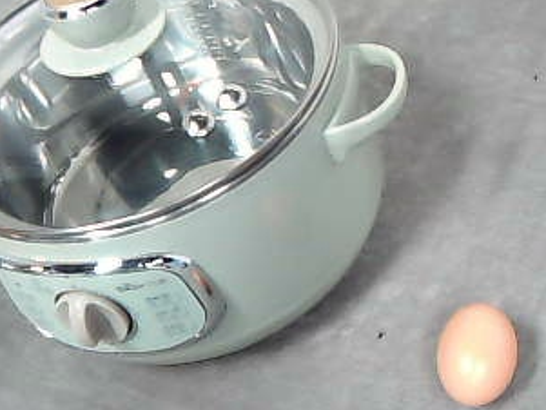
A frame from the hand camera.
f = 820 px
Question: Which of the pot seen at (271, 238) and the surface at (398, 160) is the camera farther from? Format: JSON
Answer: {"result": "surface at (398, 160)"}

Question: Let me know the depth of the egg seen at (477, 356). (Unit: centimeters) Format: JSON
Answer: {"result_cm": 40.7}

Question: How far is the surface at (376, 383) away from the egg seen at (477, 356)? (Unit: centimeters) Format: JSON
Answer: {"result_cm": 7.0}

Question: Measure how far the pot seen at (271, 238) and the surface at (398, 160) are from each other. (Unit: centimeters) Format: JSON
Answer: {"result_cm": 16.8}

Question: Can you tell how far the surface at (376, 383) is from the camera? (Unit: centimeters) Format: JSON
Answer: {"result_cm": 45.4}

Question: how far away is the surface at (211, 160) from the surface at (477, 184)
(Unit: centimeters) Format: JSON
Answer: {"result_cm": 17.9}

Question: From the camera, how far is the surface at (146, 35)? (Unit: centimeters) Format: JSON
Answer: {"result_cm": 45.2}

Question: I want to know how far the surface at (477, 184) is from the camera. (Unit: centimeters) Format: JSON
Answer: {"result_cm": 52.8}

